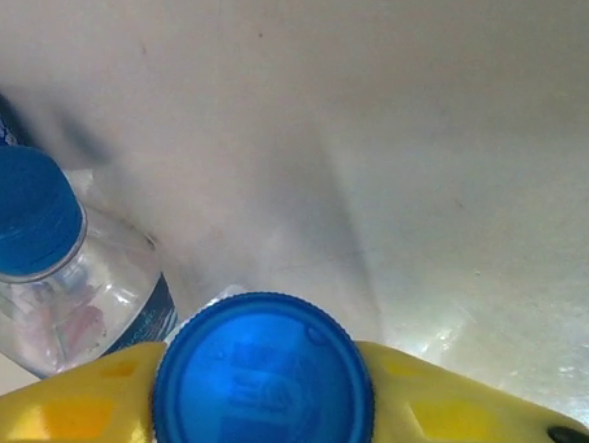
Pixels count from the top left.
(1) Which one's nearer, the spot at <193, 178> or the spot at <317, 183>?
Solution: the spot at <317, 183>
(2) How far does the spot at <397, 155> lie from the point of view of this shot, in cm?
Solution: 6.7 cm
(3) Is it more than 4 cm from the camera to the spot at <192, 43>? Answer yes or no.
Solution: yes
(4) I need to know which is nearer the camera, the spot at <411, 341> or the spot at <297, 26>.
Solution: the spot at <297, 26>
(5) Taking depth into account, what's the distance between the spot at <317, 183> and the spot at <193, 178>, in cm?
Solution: 3.9 cm
